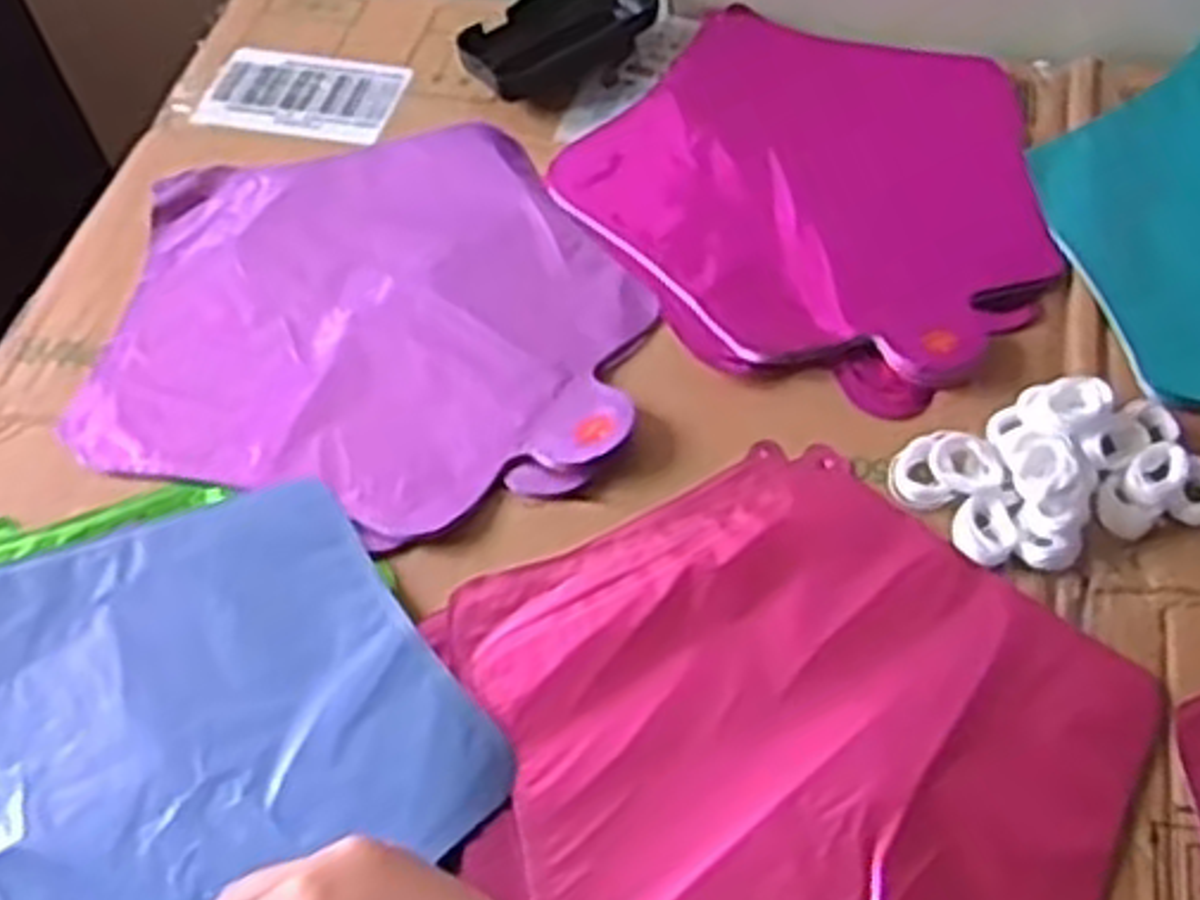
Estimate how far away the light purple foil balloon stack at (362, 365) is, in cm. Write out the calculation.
Endpoints: (60, 417), (637, 417)
True size ≈ 25.5 cm
Size in the image = 637 - 60 = 577 px
Focal length ≈ 1360 px
Distance = focal length · true size / size in the image = 1360 · 25.5 / 577 = 60.1 cm
